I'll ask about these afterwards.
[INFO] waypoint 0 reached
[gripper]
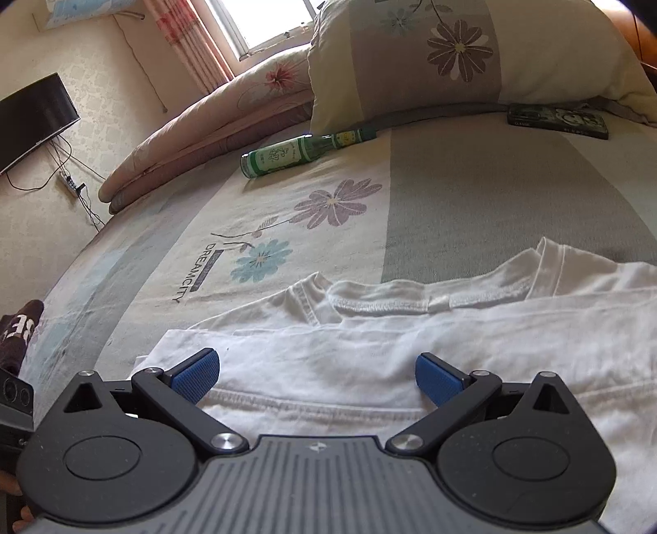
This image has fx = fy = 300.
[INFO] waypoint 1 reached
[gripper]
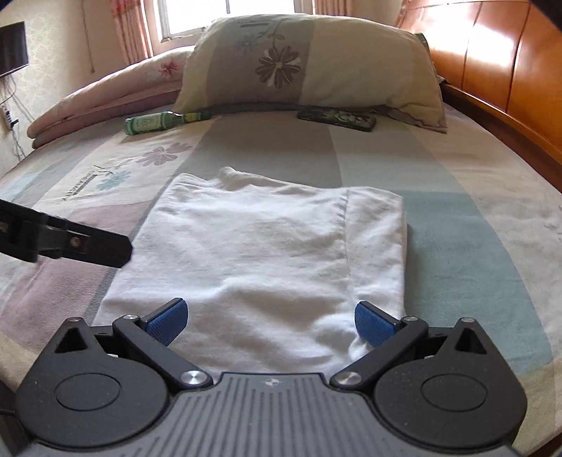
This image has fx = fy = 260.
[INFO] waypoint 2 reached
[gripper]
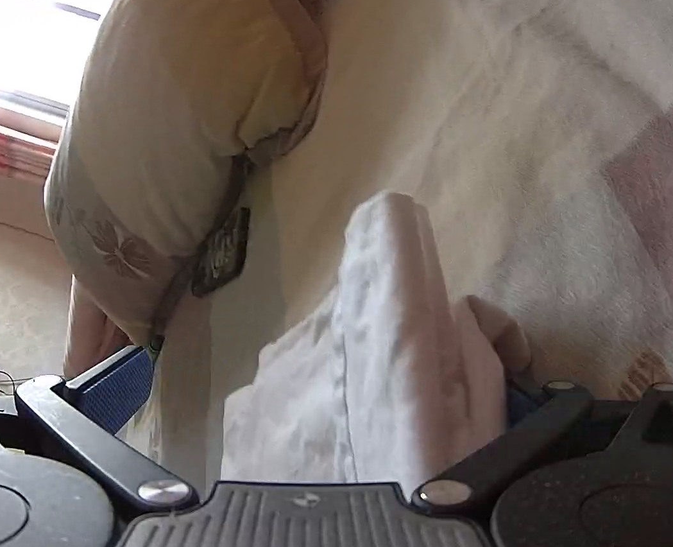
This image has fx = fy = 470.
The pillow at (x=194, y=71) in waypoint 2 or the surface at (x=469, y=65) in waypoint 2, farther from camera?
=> the pillow at (x=194, y=71) in waypoint 2
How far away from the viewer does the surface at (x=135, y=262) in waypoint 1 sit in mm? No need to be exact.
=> approximately 204 millimetres
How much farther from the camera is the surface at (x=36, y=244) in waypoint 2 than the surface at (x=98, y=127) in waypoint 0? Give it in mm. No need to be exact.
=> 1141 millimetres
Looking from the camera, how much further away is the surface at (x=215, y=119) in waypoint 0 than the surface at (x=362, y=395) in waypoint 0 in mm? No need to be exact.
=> approximately 598 millimetres
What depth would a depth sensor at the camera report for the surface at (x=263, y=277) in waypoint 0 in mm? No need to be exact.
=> approximately 297 millimetres
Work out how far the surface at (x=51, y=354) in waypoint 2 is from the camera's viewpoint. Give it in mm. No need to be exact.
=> approximately 2304 millimetres
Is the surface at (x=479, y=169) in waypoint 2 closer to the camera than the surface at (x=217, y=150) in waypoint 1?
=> yes
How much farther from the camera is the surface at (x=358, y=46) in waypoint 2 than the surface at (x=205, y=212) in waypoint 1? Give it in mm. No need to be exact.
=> 93 millimetres
